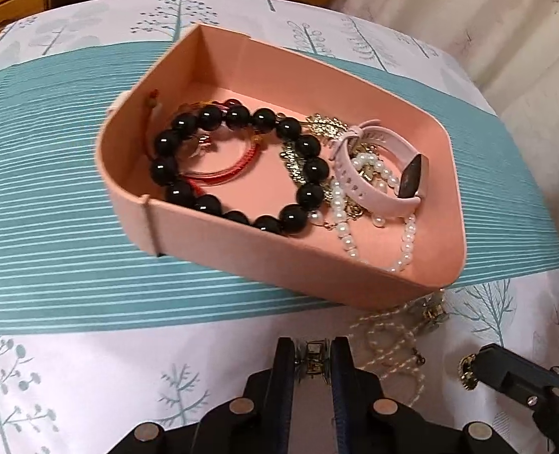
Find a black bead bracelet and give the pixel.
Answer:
(309, 163)

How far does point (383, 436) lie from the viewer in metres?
0.063

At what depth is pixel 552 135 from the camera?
0.909ft

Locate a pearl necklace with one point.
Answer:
[389,336]

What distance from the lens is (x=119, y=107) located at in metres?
0.114

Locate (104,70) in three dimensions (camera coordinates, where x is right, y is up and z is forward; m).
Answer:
(-0.137, 0.125, 0.189)

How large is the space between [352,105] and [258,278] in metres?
0.130

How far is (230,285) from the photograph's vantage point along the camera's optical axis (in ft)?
0.472

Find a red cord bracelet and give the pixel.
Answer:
[229,173]

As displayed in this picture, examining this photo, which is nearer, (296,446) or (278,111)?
(296,446)

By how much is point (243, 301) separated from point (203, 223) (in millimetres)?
51

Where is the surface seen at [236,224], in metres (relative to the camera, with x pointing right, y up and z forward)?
(-0.015, 0.001, 0.106)

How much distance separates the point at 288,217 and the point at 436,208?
91 millimetres

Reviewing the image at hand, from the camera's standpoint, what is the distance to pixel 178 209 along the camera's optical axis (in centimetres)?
10.3

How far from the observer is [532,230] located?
25.1cm

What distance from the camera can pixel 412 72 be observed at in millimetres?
310

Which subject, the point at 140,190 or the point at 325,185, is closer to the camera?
the point at 140,190

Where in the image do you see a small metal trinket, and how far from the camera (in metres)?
[314,362], 0.130 metres

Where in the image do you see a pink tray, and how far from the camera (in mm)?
[447, 211], 157 mm

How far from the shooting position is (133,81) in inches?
7.49

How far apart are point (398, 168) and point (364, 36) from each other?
23.2cm

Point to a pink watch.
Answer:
(389, 201)

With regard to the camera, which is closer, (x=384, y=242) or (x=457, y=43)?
(x=384, y=242)
